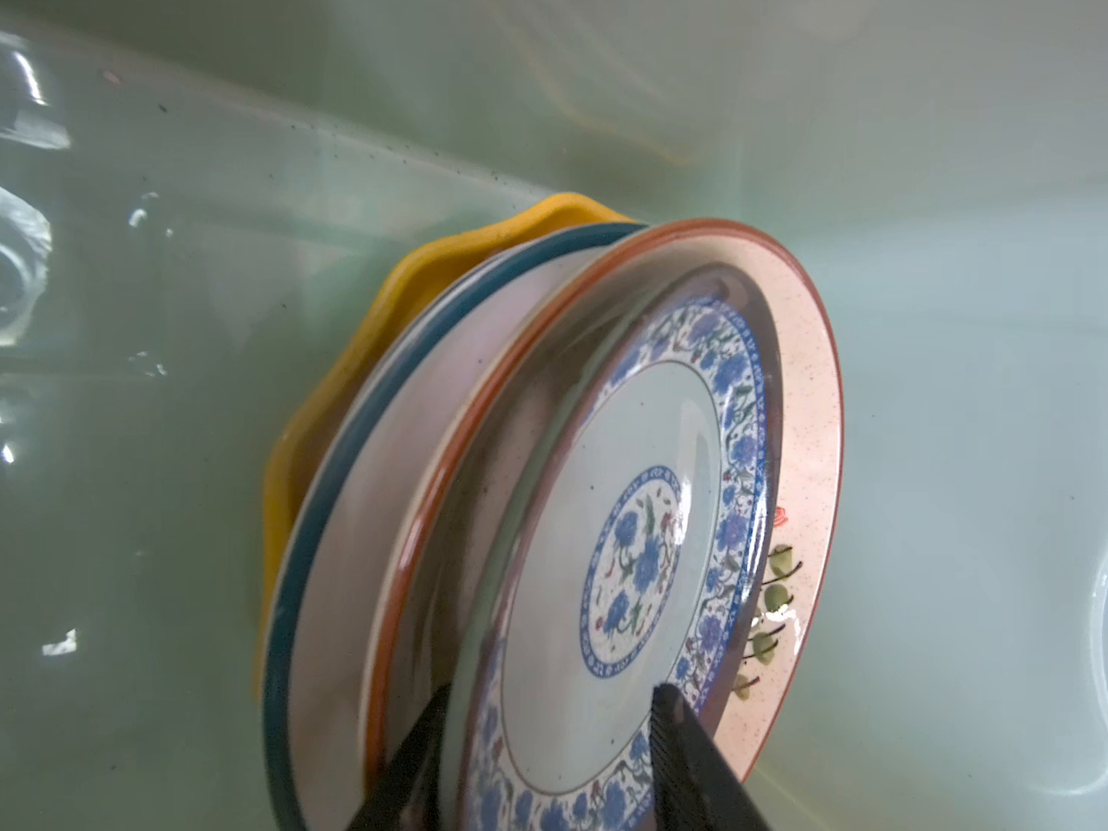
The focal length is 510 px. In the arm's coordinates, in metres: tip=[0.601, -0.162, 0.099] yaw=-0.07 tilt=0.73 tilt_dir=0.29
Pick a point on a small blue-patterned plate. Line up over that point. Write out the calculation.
Small blue-patterned plate: at (626, 558)
Going straight down, the gripper lands at: (502, 662)
Error right in the image ~ 0.043 m
Error up in the image ~ 0.006 m
Image right, in the arm's axes = (cos(yaw), sin(yaw)) = (cos(-0.07), sin(-0.07)) = (0.998, -0.070)
Image up, in the arm's axes = (-sin(yaw), cos(yaw)) = (0.070, 0.998)
Move = error right * image right + error up * image up = 0.043 * (0.998, -0.070) + 0.006 * (0.070, 0.998) = (0.043, 0.003) m
New position = tip + move = (0.601, -0.162) + (0.043, 0.003) = (0.644, -0.159) m
Distance to move = sqrt(0.043**2 + 0.003**2) = 0.043 m
Lined up before the move (within 0.02 m)? 0.043 >= 0.02, so no
